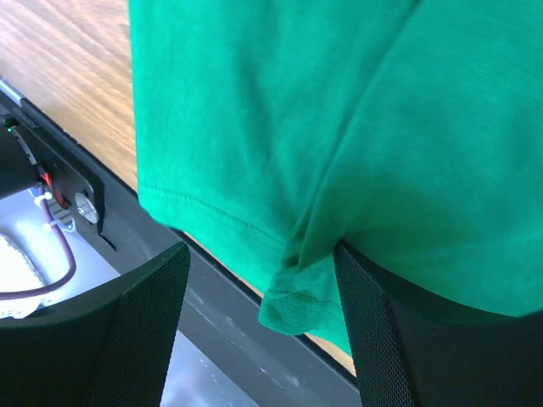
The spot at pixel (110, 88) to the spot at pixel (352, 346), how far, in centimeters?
Looks like 18.8cm.
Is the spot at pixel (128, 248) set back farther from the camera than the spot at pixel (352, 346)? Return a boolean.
true
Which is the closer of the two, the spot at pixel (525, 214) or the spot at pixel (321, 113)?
Closer: the spot at pixel (525, 214)
